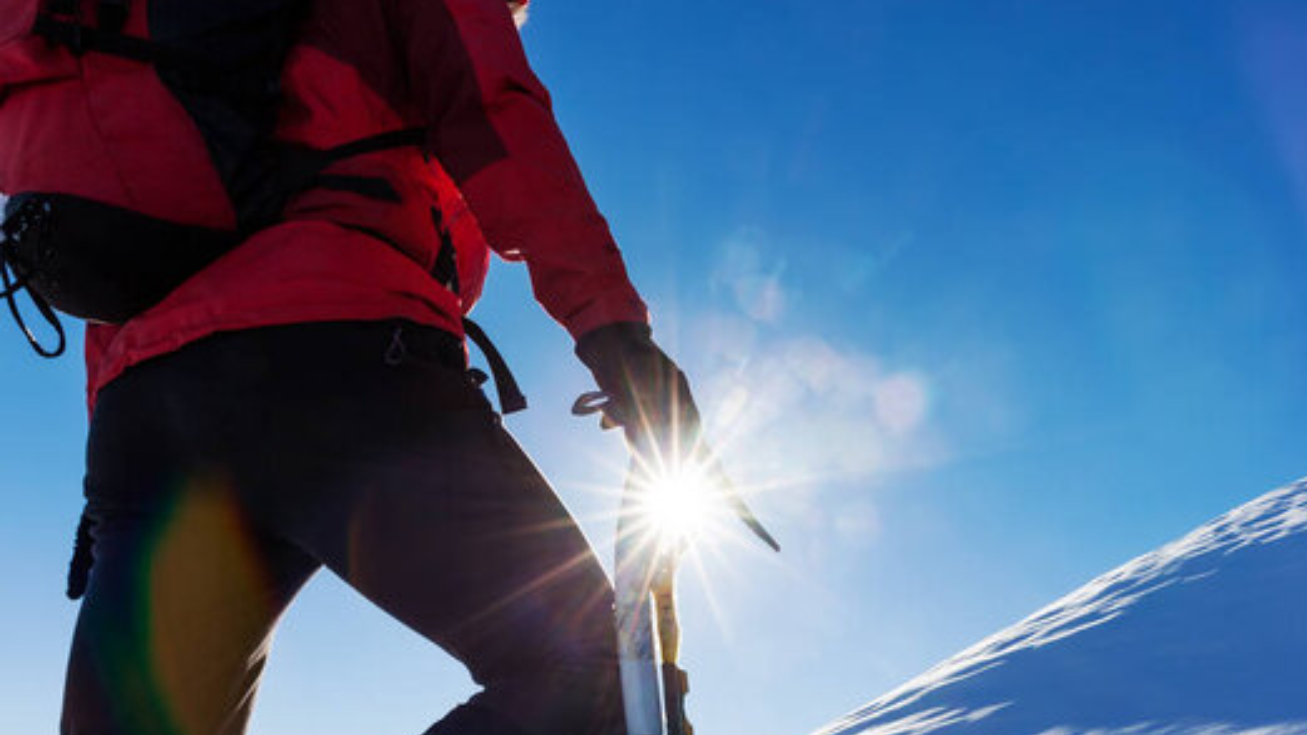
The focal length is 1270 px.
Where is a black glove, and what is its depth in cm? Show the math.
Position in the image: (643, 392)
Opposite edges: (600, 327), (686, 457)
Span in pixels = √((686 - 600)² + (457 - 327)²) = 156 px
Physical span ≈ 16.0 cm
Distance from the camera = focal length × physical span / span in pixels = 1270 × 16.0 / 156 = 130.3 cm
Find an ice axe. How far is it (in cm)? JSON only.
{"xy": [658, 688], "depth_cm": 118.5}
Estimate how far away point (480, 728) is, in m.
1.112
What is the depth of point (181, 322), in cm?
129.4
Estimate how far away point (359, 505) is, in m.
1.211
